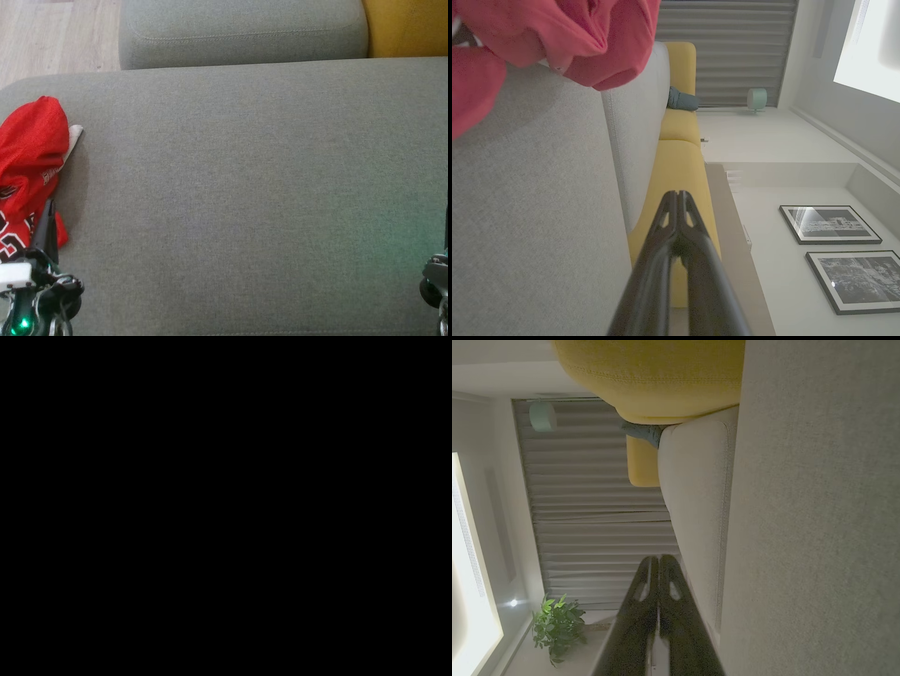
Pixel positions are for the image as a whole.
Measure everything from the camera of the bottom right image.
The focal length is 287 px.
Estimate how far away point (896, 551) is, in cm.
13.4
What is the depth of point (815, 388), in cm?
18.8
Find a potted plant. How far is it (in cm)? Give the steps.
Location: (557, 625)
Edges: (535, 645), (579, 608)
Apparent size = √((579 − 535)² + (645 − 608)²) = 57 px
True size ≈ 73.5 cm
Distance = focal length × true size / apparent size = 287 × 73.5 / 57 = 370.1 cm
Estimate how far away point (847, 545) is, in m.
0.165
